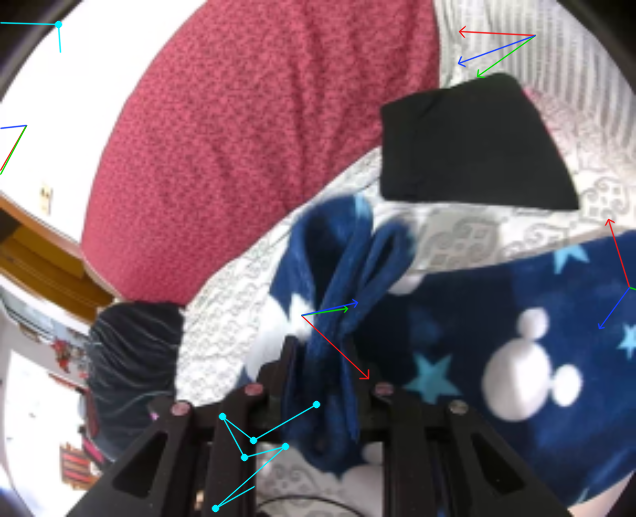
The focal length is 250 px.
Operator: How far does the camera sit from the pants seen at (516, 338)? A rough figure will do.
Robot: Approx. 145mm.
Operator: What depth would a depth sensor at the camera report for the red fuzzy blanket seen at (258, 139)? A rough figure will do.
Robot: Approx. 380mm.
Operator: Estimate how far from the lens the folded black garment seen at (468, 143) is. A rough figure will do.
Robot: Approx. 241mm.
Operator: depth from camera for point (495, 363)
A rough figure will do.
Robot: Approx. 150mm.
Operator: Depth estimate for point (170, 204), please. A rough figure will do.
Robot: Approx. 445mm.
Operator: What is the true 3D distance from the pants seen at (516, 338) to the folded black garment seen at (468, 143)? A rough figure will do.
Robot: Approx. 245mm.
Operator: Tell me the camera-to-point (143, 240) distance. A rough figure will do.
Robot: Approx. 498mm.
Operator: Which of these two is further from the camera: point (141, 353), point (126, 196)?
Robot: Point (141, 353).
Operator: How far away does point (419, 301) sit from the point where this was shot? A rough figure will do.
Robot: Approx. 223mm.
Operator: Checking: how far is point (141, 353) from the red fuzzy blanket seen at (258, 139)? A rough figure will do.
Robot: Approx. 682mm.
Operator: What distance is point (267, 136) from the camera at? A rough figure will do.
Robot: Approx. 378mm.
